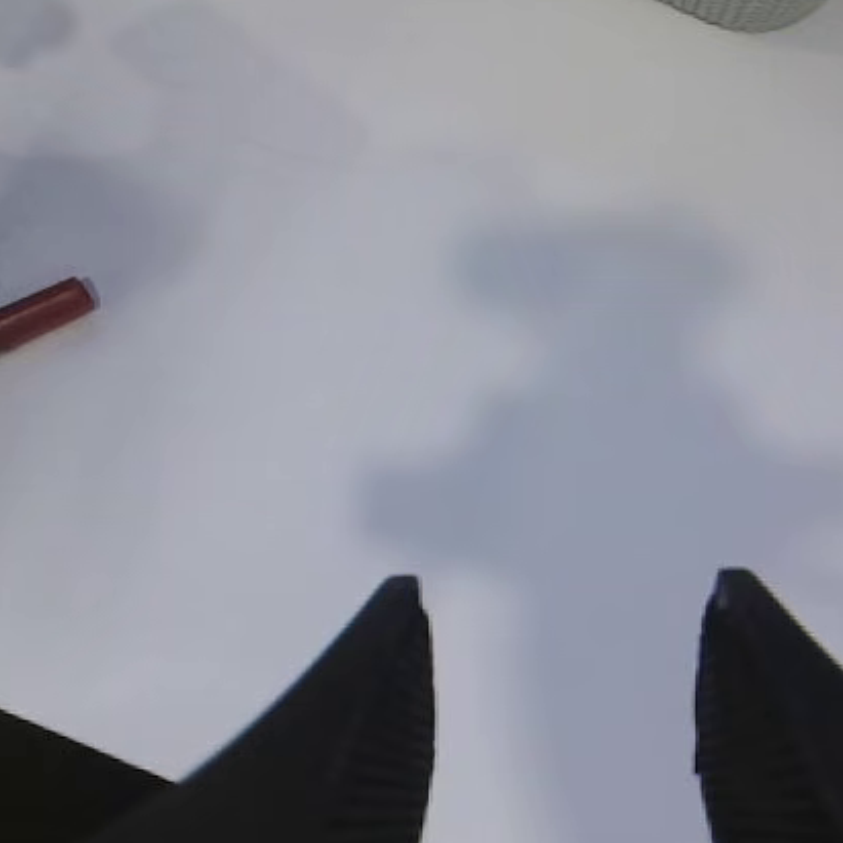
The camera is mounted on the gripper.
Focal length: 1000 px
To be level with the red pen at column 9, row 327, the gripper must still advance 22.4 centimetres.
Measured against the claw, the red pen at column 9, row 327 lies left.
